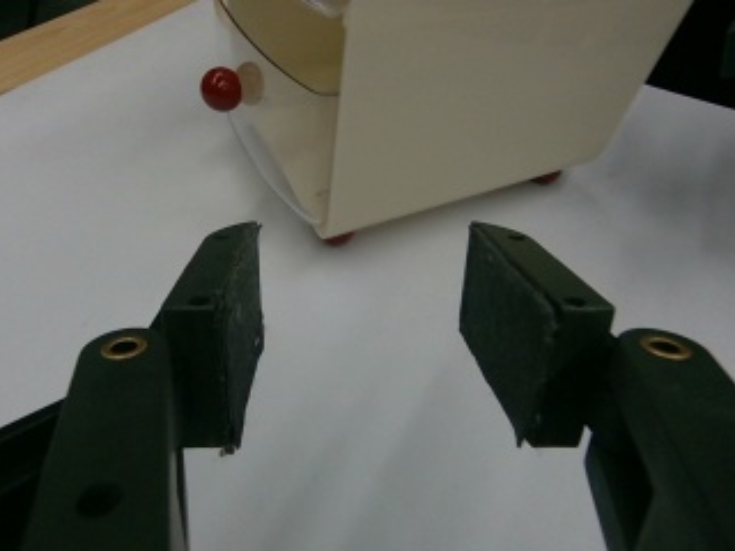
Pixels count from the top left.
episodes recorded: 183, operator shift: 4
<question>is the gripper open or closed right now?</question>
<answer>it's open</answer>
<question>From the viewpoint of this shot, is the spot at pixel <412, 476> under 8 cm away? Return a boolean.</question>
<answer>False</answer>
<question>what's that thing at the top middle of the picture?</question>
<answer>it's a cream-colored container with a clear curved front.</answer>
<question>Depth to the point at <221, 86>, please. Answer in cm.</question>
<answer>20.3 cm</answer>
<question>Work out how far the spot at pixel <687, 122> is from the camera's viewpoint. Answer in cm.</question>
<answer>34.8 cm</answer>
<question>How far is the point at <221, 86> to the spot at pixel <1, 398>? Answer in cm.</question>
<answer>14.5 cm</answer>
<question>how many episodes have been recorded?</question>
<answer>183 episodes</answer>
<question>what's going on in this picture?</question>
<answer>a dark two-fingered gripper is reaching over a white surface toward a cream-colored container with a clear curved front and small red balls on it.</answer>
